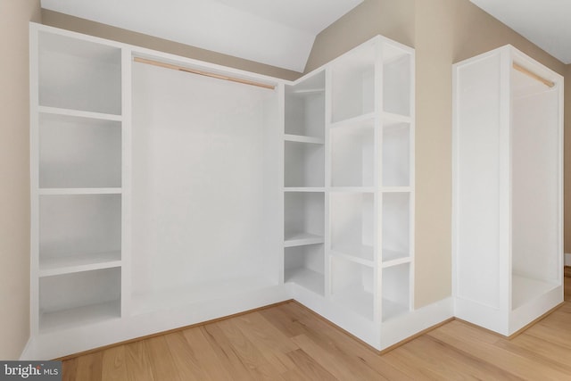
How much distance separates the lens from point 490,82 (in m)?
1.82

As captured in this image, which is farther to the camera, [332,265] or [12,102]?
[332,265]

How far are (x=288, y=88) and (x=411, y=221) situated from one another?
145 cm

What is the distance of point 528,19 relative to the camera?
7.80 ft

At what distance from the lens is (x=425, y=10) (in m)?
1.81

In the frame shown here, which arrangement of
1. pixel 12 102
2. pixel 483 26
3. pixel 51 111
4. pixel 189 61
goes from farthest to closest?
pixel 483 26 → pixel 189 61 → pixel 51 111 → pixel 12 102

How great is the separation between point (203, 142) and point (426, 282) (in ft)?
6.23

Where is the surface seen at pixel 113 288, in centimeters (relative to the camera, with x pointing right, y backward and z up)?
(-119, -196, -68)

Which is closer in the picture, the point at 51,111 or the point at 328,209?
the point at 51,111

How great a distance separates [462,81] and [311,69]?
1254mm

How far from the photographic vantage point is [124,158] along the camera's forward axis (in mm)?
1681

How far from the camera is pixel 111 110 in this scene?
191 centimetres

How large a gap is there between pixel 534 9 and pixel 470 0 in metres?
0.61

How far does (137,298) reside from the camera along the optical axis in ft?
6.41

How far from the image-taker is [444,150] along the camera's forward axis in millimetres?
1945

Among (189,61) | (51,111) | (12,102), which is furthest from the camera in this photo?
(189,61)

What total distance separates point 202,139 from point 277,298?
1393 millimetres

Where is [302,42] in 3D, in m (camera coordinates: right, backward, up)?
(0.16, -2.57, 1.35)

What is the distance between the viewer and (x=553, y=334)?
1.76 metres

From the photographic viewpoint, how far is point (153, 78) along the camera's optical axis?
206 centimetres

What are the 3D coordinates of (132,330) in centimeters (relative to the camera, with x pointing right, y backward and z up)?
(-93, -171, -85)

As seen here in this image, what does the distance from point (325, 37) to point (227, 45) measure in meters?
0.85

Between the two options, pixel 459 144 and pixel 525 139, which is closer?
pixel 459 144
